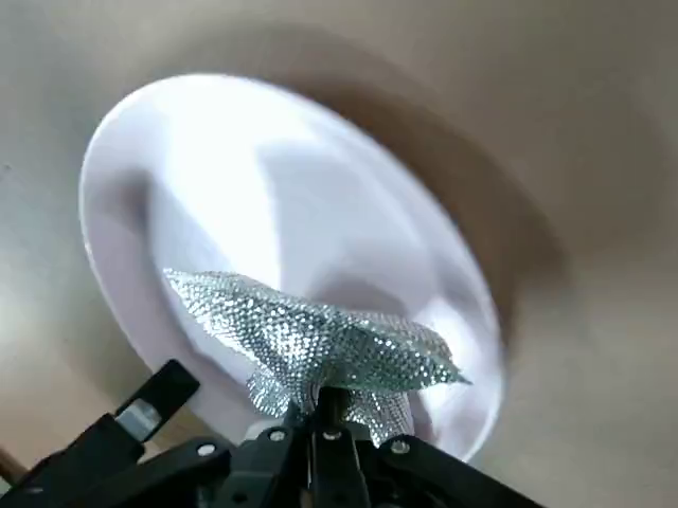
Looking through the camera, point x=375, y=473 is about 3.8in away.
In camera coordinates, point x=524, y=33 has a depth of 3.7in.
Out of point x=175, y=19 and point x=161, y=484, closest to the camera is point x=161, y=484.
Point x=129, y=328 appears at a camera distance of 8.2in.
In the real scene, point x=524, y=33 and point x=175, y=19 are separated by 4.3in, point to point.
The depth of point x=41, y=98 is 7.4in.
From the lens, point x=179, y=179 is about 6.6in away.
